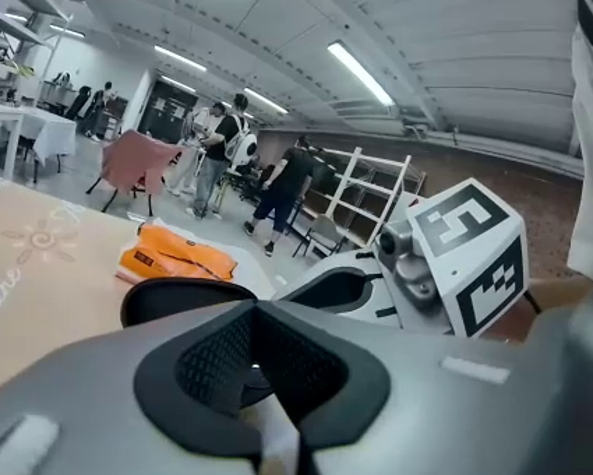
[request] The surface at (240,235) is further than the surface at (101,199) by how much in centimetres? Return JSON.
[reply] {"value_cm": 135}
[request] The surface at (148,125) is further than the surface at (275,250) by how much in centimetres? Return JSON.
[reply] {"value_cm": 70}
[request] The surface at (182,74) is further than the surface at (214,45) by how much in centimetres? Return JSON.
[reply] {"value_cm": 81}
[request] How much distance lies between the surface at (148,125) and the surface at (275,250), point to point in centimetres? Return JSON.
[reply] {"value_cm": 446}
